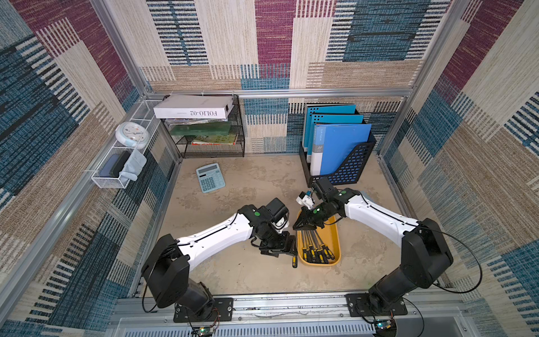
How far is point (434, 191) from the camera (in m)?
0.877
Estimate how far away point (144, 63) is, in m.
0.862
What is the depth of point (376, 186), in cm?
109.6
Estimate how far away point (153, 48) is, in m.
0.816
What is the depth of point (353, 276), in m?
0.822
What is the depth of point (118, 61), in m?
0.804
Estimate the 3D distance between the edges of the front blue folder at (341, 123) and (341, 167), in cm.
19.7
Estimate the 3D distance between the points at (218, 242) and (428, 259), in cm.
45.3
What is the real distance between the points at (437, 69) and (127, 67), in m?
1.227
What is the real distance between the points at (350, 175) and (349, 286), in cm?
49.4
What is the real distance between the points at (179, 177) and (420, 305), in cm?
118.2
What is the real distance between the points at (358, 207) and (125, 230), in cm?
84.9
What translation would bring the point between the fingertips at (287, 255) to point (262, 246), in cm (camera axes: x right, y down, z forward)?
-8.7, -4.8, -4.6
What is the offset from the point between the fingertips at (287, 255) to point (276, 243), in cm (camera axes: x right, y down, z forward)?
-4.0, -6.9, -7.9
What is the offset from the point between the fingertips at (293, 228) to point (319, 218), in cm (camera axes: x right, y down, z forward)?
7.9, -5.5, -8.2
